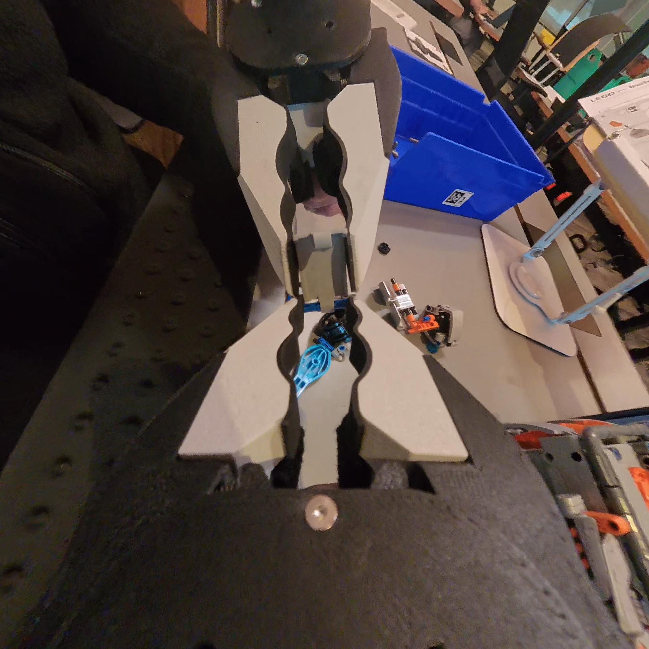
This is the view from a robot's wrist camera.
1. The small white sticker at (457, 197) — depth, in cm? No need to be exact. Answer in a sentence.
The z-distance from the camera to the small white sticker at (457, 197) is 43 cm.
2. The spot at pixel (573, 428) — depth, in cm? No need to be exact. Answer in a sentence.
The z-distance from the camera to the spot at pixel (573, 428) is 19 cm.
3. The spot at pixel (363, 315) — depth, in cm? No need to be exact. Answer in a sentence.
The z-distance from the camera to the spot at pixel (363, 315) is 11 cm.
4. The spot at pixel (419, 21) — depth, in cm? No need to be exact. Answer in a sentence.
The z-distance from the camera to the spot at pixel (419, 21) is 113 cm.
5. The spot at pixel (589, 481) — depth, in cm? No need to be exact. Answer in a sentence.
The z-distance from the camera to the spot at pixel (589, 481) is 16 cm.
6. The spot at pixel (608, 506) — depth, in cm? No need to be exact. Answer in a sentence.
The z-distance from the camera to the spot at pixel (608, 506) is 15 cm.
